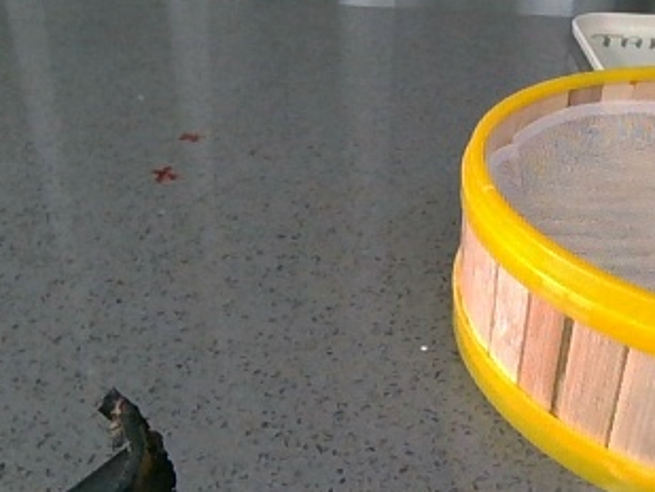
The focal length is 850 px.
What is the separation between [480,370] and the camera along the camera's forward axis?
0.277 m

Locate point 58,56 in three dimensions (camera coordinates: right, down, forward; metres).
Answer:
(-0.181, -0.129, 0.612)

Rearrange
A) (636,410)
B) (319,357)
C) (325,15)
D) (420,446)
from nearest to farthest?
(636,410)
(420,446)
(319,357)
(325,15)

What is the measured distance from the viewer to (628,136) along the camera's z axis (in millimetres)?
371

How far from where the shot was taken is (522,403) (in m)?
0.256

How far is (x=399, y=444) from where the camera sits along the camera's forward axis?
0.261m

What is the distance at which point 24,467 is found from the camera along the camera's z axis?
259mm

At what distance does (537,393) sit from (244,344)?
0.361 feet

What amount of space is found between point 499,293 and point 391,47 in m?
0.413

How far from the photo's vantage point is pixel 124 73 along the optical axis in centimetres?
57.9

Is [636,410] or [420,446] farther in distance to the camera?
[420,446]

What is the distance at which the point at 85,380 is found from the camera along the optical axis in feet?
0.963

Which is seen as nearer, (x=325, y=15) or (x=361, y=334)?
(x=361, y=334)

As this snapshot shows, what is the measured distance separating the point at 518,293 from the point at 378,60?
0.392m

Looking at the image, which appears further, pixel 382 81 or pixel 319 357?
pixel 382 81

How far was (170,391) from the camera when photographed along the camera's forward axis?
0.942 ft

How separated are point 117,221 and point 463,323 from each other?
177 millimetres

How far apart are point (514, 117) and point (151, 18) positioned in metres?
0.440

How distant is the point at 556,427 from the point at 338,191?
20.0cm

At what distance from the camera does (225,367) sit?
298mm

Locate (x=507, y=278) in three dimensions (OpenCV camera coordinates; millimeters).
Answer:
(54, 10, 248)

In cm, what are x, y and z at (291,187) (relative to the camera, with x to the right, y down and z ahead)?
(-1.6, -2.8, 42.0)

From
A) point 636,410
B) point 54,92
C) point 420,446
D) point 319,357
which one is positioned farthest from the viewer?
point 54,92
